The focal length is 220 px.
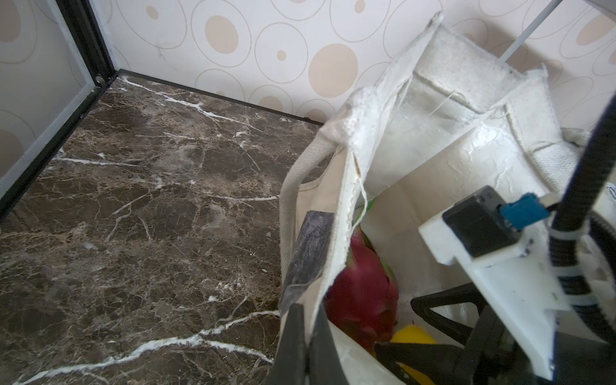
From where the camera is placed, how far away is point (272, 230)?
12.93 inches

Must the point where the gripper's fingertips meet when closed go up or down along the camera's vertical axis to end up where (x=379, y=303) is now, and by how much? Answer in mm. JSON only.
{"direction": "down", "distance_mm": 60}

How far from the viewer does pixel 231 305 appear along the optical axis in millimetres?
261

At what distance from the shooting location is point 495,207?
11.4 centimetres

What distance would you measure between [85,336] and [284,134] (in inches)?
15.11

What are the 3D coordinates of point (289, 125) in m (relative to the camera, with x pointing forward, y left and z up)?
(0.467, 0.034, 0.137)

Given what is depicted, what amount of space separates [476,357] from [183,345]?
258mm

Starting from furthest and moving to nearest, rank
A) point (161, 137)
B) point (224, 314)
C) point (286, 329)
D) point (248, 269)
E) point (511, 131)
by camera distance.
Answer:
point (161, 137) > point (248, 269) > point (224, 314) > point (511, 131) > point (286, 329)

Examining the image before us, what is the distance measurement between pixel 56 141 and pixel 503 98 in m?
0.563

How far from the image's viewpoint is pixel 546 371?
4.19 inches

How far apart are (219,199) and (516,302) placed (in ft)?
1.073

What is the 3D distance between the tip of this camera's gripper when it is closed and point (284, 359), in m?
0.031

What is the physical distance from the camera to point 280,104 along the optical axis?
0.503m

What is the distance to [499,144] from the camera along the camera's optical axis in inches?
8.15

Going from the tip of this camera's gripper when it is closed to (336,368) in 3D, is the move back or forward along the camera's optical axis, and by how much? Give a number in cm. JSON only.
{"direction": "back", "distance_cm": 3.3}

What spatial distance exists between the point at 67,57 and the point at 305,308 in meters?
0.552

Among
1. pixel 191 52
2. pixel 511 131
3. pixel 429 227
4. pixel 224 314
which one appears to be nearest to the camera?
pixel 429 227

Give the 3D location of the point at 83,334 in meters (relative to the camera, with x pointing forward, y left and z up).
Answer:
(0.210, 0.217, -0.129)

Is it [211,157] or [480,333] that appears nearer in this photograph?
[480,333]

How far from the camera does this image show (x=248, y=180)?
363 mm

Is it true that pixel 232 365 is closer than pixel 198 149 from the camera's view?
Yes

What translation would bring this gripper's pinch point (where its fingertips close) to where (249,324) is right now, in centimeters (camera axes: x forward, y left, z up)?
(16.3, 6.6, -9.5)

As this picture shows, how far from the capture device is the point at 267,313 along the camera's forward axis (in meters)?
0.269

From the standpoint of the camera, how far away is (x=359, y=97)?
0.108 metres

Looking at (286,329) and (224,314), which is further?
(224,314)

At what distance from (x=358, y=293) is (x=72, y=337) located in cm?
28.5

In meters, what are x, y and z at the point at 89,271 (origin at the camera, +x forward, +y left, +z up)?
(0.236, 0.237, -0.080)
